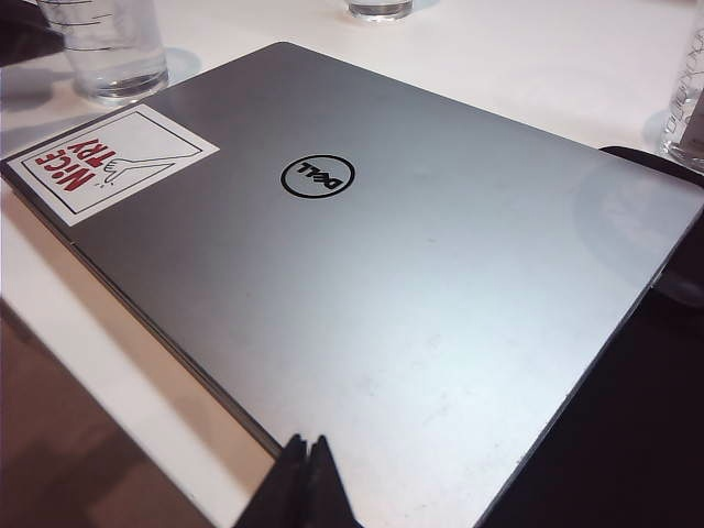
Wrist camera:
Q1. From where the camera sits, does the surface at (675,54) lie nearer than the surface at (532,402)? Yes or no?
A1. No.

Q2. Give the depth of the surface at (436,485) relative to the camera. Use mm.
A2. 152

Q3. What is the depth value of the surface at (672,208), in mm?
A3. 235

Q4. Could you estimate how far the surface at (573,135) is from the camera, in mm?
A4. 328

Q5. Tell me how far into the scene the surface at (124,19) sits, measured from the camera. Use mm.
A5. 346

